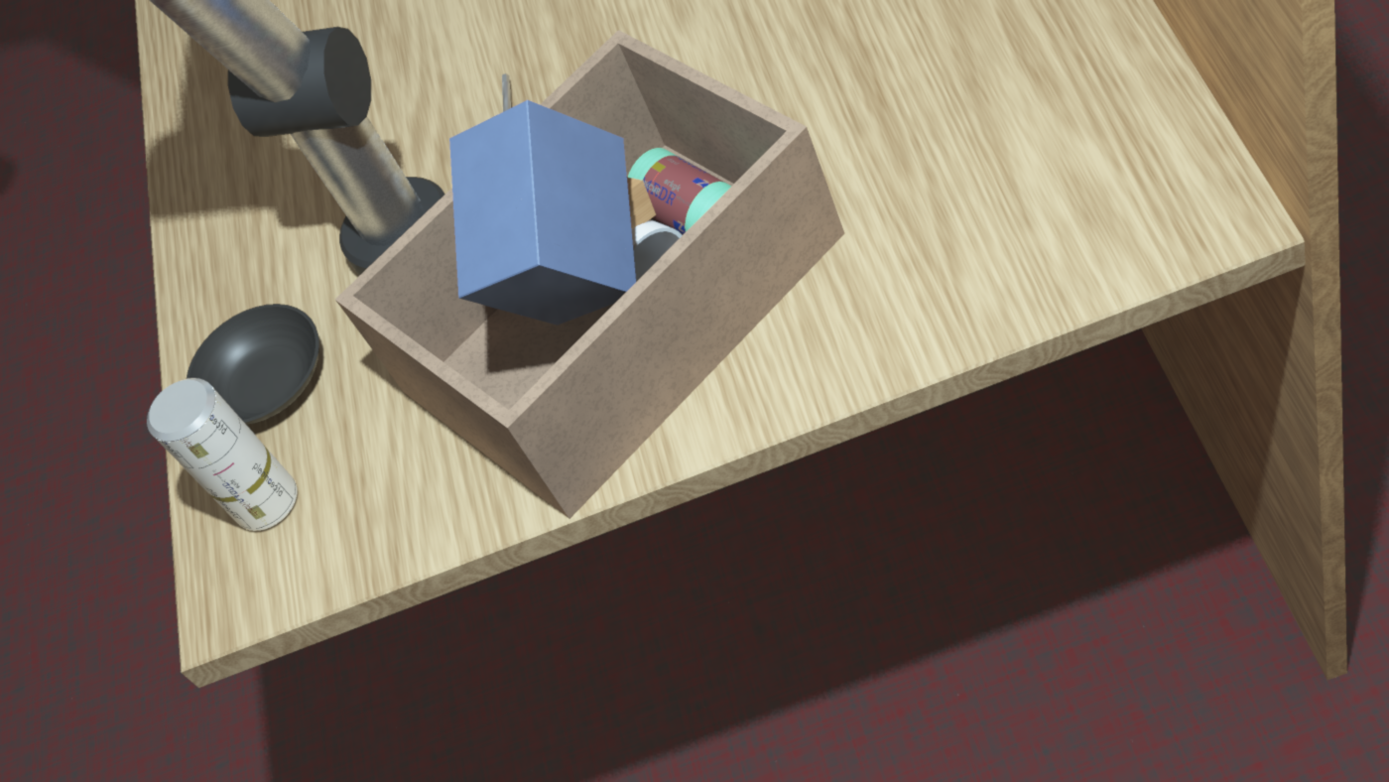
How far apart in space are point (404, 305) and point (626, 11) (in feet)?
1.264

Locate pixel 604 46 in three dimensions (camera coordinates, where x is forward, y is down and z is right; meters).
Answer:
(1.382, -0.262, -0.068)

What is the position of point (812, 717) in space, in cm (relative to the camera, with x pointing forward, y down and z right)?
(190.3, 34.2, 12.3)

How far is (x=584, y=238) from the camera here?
124.3 cm

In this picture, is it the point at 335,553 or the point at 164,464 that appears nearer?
the point at 335,553

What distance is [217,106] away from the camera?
1.672m

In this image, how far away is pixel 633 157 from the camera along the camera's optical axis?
4.761 feet

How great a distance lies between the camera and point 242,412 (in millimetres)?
1437

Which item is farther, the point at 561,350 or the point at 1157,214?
the point at 561,350

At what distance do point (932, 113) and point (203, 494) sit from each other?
2.086 ft

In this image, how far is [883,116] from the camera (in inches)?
56.00

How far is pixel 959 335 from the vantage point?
128.3 cm

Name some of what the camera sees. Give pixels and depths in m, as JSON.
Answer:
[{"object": "can", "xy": [221, 454], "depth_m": 1.292}, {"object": "bowl", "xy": [259, 359], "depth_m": 1.466}]

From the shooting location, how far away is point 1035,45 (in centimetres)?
141.8

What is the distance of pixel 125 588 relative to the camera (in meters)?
2.278

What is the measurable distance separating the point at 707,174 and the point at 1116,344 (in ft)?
2.716

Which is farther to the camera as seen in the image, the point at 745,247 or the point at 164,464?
the point at 164,464

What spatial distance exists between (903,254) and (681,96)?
0.206 m
